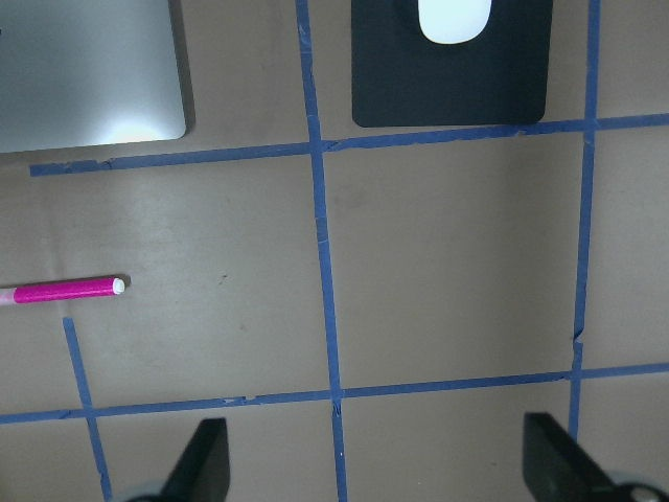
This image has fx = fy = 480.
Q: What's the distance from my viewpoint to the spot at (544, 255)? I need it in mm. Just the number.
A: 449
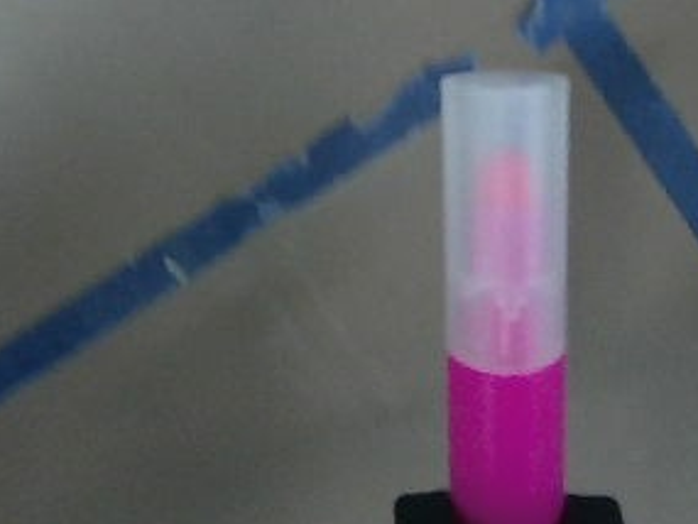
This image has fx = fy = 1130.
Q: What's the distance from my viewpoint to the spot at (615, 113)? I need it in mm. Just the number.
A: 213
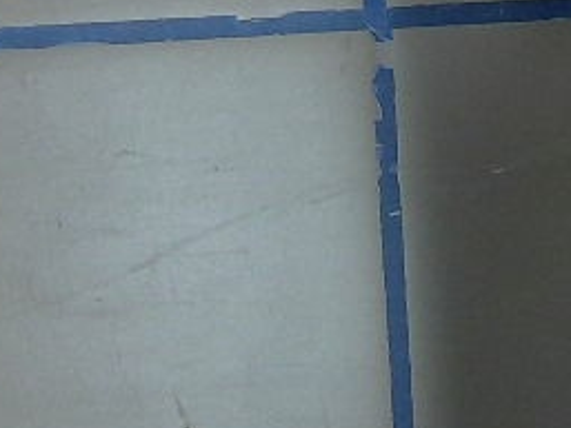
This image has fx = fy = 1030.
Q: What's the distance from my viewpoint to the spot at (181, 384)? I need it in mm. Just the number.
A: 519
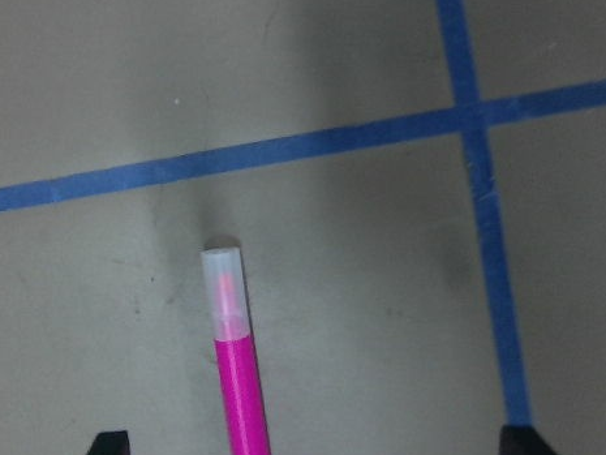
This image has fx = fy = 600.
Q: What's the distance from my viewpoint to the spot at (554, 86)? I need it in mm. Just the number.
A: 214
